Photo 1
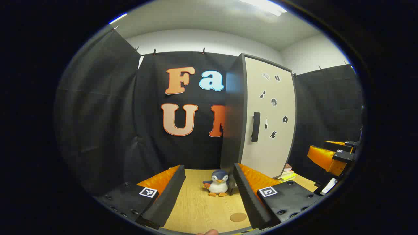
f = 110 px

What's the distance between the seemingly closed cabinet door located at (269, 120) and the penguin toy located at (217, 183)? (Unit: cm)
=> 49.2 cm.
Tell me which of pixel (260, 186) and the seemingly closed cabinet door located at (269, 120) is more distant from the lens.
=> The seemingly closed cabinet door located at (269, 120).
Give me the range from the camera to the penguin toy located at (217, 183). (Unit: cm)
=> 51.1 cm.
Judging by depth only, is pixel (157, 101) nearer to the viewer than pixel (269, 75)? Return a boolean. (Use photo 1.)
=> False
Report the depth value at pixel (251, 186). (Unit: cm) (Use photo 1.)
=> 8.1 cm.
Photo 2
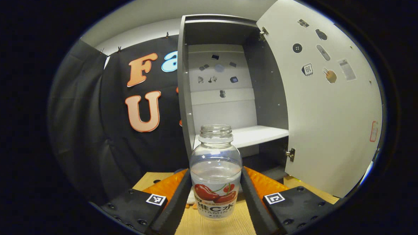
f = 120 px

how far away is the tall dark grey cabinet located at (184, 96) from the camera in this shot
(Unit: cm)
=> 29.0 cm.
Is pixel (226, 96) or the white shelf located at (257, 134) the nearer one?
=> The white shelf located at (257, 134).
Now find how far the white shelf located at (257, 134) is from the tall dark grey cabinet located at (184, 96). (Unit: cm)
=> 29.7 cm.
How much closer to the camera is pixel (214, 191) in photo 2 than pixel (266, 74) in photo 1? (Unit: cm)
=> 33.3 cm.
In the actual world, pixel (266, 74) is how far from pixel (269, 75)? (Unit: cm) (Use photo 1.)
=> 2.7 cm.
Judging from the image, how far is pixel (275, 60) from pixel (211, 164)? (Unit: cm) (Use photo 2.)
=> 48.1 cm.
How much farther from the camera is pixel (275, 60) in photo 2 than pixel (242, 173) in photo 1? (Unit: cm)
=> 23.3 cm.
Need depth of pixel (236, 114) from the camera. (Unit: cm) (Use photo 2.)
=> 59.8 cm.
